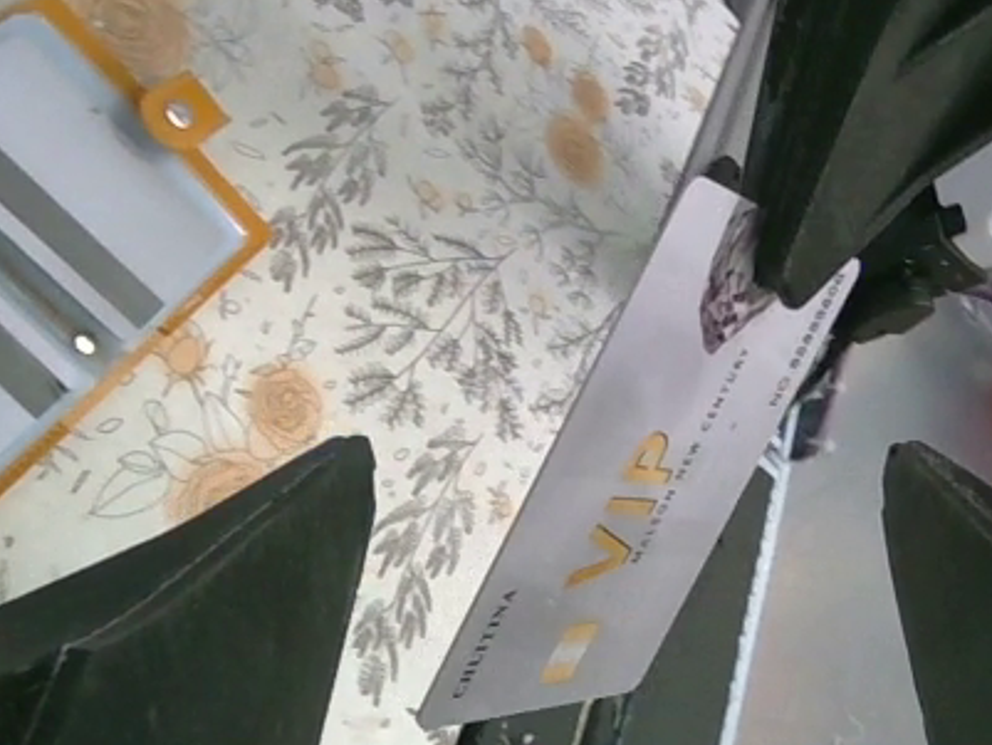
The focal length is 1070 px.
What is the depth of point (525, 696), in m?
0.160
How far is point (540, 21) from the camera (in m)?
0.540
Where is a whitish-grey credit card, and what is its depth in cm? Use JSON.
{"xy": [706, 357], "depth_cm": 15.6}
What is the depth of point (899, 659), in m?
0.596
